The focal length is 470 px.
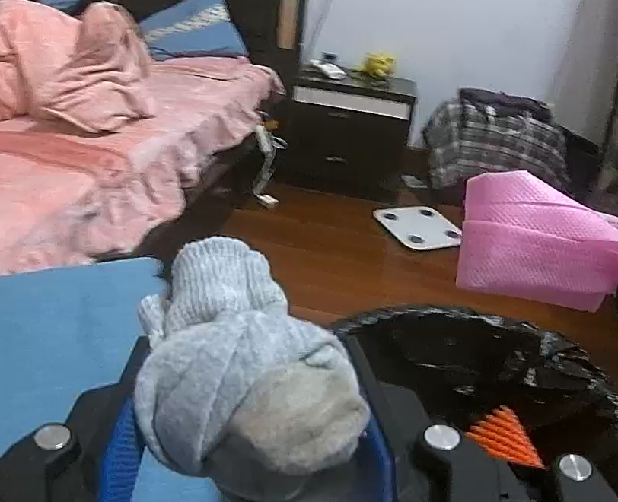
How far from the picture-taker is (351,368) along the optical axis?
3.76 inches

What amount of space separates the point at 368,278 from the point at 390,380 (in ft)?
3.275

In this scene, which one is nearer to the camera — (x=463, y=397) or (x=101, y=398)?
(x=101, y=398)

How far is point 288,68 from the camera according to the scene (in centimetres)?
204.7

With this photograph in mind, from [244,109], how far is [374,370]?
1.353 m

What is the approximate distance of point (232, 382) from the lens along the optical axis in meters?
0.086

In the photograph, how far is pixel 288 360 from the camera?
0.091 meters

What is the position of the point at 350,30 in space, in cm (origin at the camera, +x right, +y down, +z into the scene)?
(21.3, -100.3, 197.8)

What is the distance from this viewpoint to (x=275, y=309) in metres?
0.114

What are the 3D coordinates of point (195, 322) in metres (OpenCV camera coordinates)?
(-0.026, 0.017, 0.106)

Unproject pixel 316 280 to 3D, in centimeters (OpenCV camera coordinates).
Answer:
(2.5, 8.9, 143.2)

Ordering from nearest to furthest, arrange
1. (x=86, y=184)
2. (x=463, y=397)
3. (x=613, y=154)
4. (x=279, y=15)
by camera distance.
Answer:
(x=463, y=397)
(x=86, y=184)
(x=613, y=154)
(x=279, y=15)

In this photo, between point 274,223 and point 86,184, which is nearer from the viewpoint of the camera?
point 86,184

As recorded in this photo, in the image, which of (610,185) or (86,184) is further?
(610,185)

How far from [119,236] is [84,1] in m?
1.859

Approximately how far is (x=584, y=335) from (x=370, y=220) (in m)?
0.911

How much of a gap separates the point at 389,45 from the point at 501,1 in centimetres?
58.0

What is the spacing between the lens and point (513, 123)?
1.778 m

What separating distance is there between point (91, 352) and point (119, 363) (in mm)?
30

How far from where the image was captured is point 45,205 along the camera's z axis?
0.738 m

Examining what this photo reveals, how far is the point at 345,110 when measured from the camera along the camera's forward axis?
1782 mm

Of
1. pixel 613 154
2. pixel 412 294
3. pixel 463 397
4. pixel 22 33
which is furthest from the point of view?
pixel 613 154

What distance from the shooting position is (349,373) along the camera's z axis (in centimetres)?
9.3
